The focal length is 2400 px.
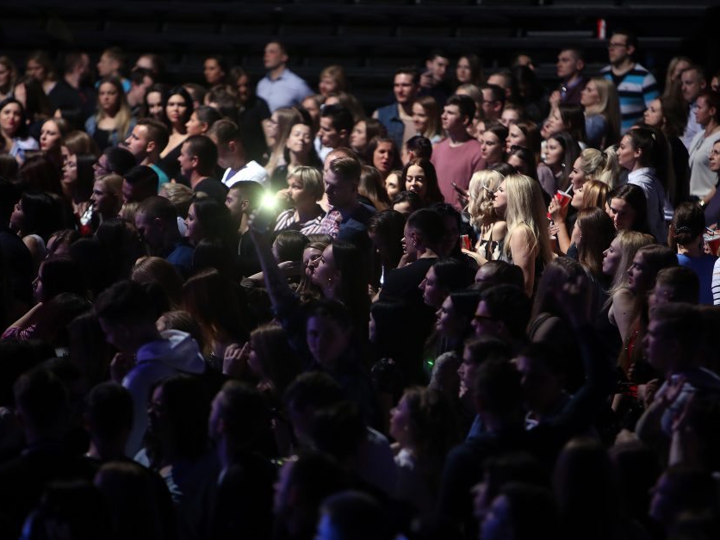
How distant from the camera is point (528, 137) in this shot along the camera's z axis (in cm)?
1864

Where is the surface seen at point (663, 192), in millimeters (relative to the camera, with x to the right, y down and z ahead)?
(2069, -528, 16335)

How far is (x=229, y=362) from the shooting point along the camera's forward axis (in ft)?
36.9

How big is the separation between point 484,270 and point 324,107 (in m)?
9.03

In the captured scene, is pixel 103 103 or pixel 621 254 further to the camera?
pixel 103 103

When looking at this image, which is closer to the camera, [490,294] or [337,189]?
[490,294]

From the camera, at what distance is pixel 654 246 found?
11.7 m

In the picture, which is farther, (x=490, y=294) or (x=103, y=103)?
(x=103, y=103)

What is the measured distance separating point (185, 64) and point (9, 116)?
29.6ft

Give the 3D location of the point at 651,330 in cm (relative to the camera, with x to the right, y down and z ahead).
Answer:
(110, 23, 904)

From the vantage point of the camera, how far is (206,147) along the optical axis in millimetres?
17293

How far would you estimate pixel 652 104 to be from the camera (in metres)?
20.0

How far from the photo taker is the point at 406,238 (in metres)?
12.9

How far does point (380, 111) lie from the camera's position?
75.8 ft

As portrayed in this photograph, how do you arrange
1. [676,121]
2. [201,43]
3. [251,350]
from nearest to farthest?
[251,350] < [676,121] < [201,43]

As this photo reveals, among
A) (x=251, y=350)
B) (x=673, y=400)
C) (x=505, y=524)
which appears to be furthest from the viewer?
(x=251, y=350)

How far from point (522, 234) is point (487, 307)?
13.0 ft

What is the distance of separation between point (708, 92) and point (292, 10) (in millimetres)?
11215

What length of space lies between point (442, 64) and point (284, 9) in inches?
252

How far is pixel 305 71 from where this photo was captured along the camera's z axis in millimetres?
28779

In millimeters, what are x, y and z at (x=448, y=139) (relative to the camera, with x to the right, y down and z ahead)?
(728, -1080, 19768)

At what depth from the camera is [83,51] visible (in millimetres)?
30551

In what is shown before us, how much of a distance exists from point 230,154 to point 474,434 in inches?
387
